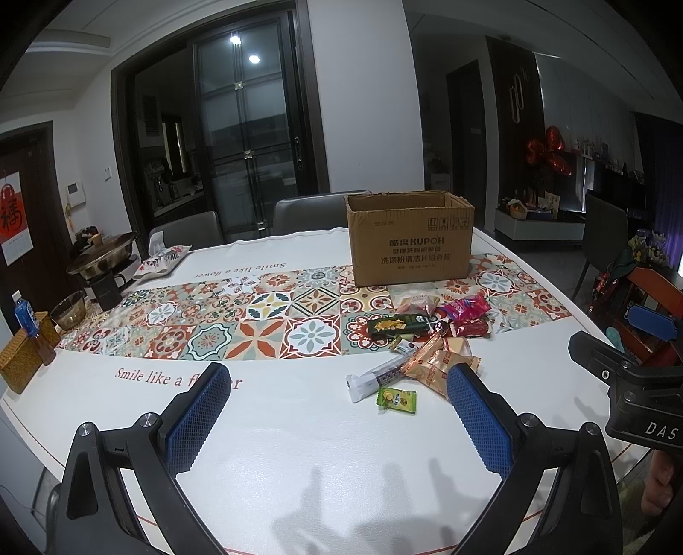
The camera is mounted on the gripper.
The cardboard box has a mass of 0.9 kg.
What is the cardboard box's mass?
The cardboard box has a mass of 0.9 kg.

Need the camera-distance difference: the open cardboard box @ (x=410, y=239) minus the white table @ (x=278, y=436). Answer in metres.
0.195 m.

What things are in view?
A table with a patterned runner, a cardboard box, wrapped snacks, a pot, chairs and a glass door are in view.

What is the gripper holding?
Nothing; its jaws are empty.

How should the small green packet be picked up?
Pinch it gently by its edges.

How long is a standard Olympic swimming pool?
50 metres

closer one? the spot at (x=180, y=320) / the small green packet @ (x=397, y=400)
The small green packet @ (x=397, y=400).

